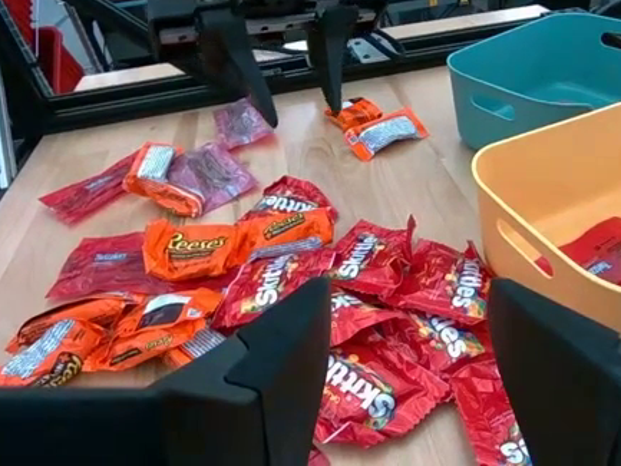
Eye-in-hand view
If the pink packet at (243, 128) and the orange candy packet at (185, 250) were lined up directly in front of the lens without changing how far each is from it, which would be at least partly hidden, the orange candy packet at (185, 250) or the pink packet at (243, 128)? the pink packet
Suppose a radar at the camera lens pinged once. Would the echo off the pink packet at (243, 128) arrive after the echo off the orange candy packet at (185, 250)? yes
